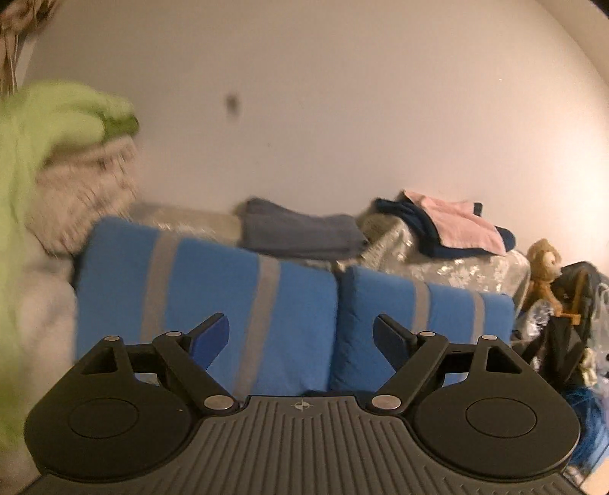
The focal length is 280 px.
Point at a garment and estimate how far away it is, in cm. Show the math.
Position in the image: (276, 231)
Endpoints: (243, 222), (364, 245)
Apparent size = √((364 - 243)² + (245 - 222)²) = 123 px
Physical size ≈ 30.5 cm
Depth = focal length · physical size / apparent size = 280 · 30.5 / 123 = 69.4 cm
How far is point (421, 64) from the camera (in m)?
0.725
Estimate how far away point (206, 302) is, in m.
0.490
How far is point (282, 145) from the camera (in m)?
0.777
